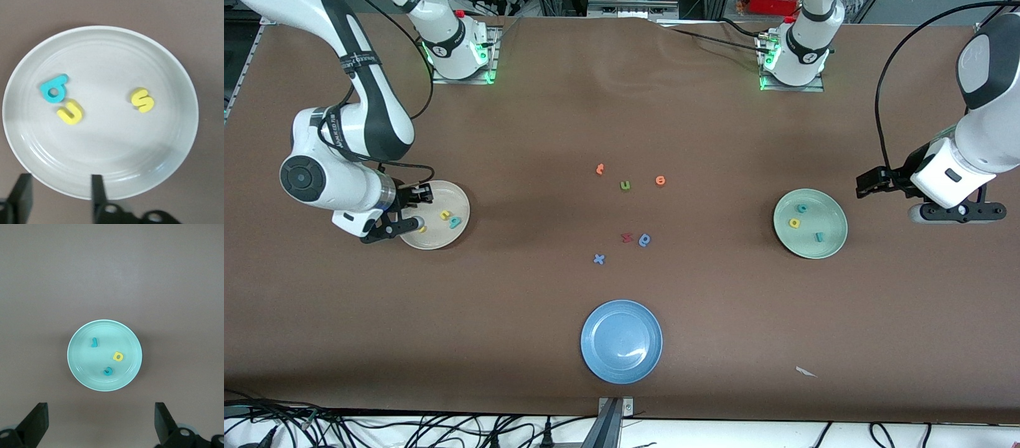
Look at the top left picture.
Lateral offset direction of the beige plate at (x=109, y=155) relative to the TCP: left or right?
right
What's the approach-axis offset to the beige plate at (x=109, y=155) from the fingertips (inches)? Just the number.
5.1
